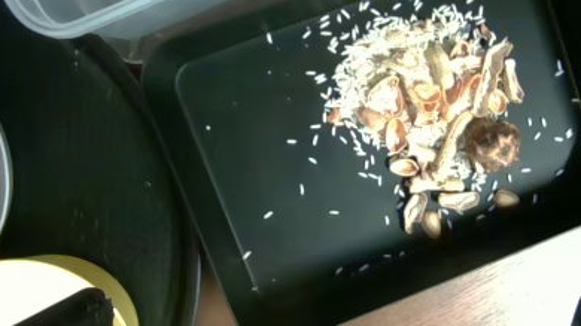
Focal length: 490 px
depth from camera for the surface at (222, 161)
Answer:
313 mm from the camera.
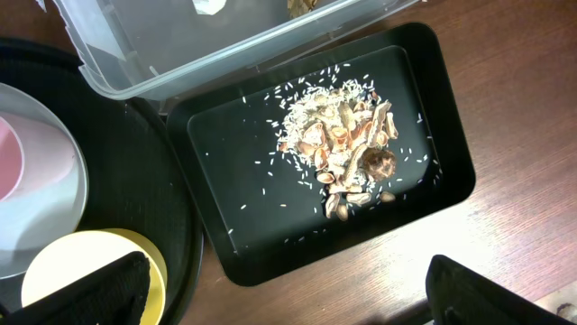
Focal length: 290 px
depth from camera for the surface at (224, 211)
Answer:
312 mm from the camera.
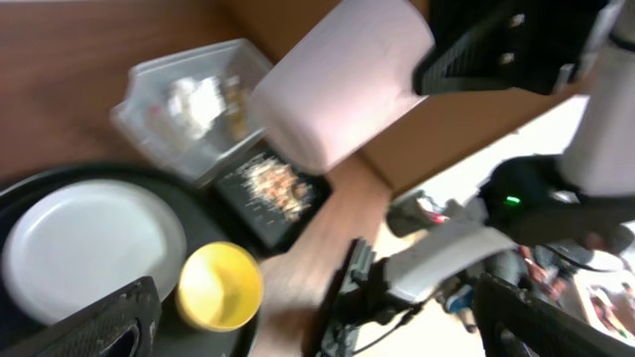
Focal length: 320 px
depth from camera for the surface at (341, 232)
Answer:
759 mm from the camera.
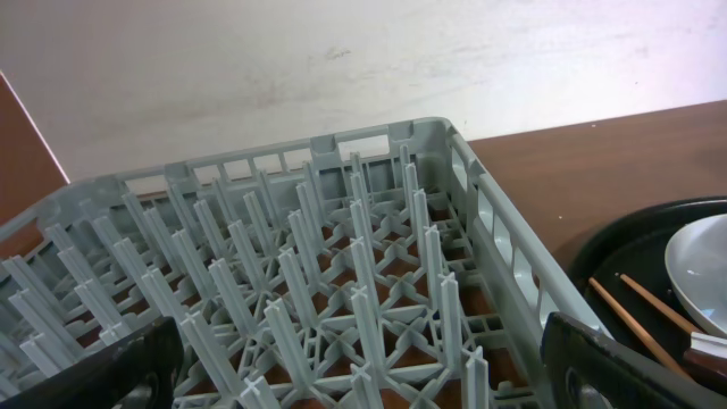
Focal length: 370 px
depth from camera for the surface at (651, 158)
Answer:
472 mm from the camera.
